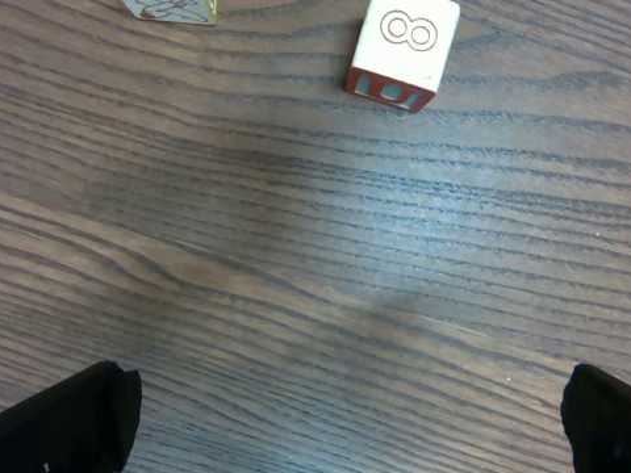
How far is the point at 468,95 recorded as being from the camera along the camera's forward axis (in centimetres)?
17.1

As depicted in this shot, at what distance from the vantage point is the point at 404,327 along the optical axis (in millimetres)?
173

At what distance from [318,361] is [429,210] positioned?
0.08m

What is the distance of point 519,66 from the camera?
17.1cm

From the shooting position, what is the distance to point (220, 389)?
0.17m

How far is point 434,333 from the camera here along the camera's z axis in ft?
0.57

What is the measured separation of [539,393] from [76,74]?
227 millimetres

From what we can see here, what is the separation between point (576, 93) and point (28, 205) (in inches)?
8.87

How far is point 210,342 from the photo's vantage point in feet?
0.57

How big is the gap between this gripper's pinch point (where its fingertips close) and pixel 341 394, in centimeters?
8.5

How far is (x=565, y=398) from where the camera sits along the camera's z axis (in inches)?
3.63

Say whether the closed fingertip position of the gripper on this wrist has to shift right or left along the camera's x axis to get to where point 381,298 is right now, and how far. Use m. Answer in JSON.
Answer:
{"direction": "right", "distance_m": 0.024}

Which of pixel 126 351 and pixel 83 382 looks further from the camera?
pixel 126 351

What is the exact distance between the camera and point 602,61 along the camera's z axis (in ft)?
0.56

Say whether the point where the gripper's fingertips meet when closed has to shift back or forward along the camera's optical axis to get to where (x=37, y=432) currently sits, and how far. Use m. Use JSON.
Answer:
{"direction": "back", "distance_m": 0.027}

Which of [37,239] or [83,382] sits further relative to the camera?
[37,239]

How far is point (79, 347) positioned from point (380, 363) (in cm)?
12.0

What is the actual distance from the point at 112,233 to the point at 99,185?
0.02m

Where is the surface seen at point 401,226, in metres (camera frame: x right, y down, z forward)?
(0.035, -0.004, 0.172)

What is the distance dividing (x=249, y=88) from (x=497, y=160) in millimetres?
105

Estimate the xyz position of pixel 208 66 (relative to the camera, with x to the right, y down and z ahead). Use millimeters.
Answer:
(-42, -67, 170)

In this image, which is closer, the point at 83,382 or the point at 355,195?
the point at 83,382

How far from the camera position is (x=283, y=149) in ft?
0.56

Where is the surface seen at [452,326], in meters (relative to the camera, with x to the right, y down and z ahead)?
(0.057, 0.037, 0.173)

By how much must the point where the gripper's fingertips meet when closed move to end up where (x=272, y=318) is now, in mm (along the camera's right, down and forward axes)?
(-21, -1, 78)
